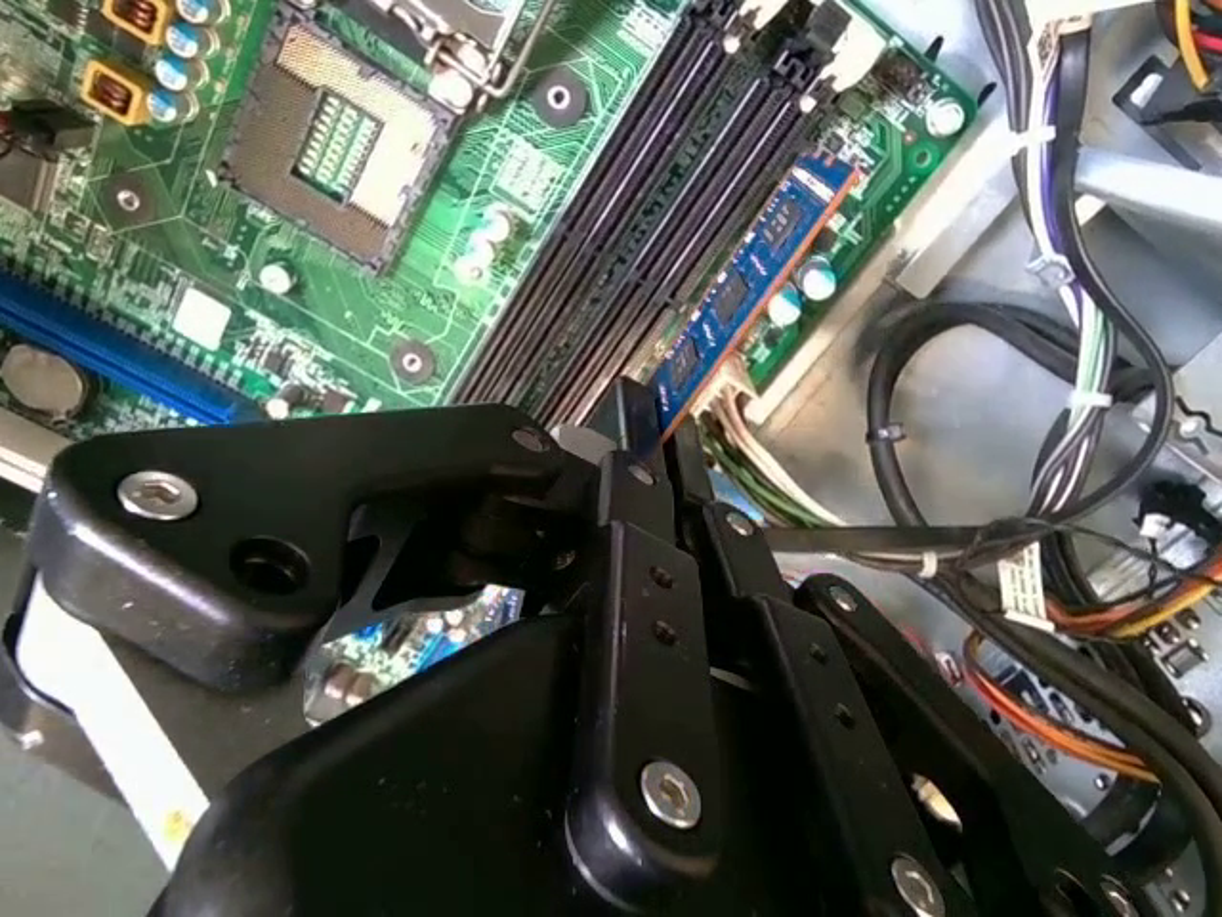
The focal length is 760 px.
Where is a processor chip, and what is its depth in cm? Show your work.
Position in the image: (337, 144)
Edges: (289, 218), (377, 68)
Apparent size = sqrt((377 - 289)^2 + (218 - 68)^2) = 174 px
True size ≈ 4.1 cm
Distance from the camera = focal length * true size / apparent size = 760 * 4.1 / 174 = 17.9 cm
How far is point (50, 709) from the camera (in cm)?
7.5
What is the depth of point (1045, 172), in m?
0.152
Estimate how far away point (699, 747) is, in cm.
7.0
